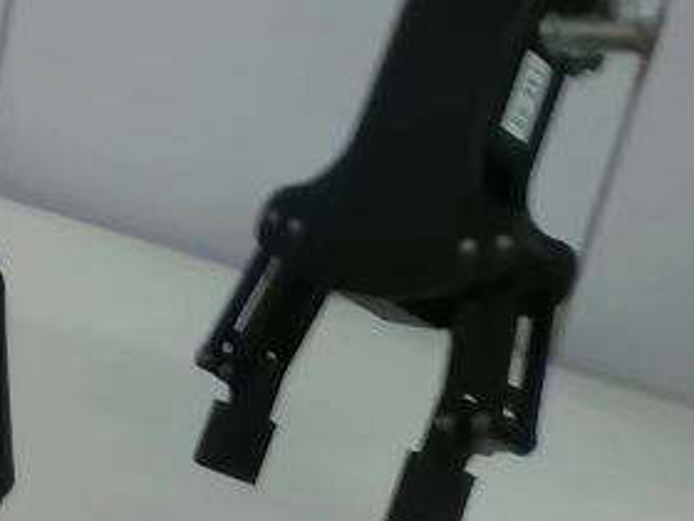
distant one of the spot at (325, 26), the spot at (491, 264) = The spot at (325, 26).
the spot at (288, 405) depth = 0.75m.
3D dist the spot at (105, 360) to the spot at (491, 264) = 0.40m.
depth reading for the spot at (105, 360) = 0.75m.
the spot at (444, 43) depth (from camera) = 0.40m.
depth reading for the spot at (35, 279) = 0.85m.
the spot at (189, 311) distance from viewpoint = 0.86m.
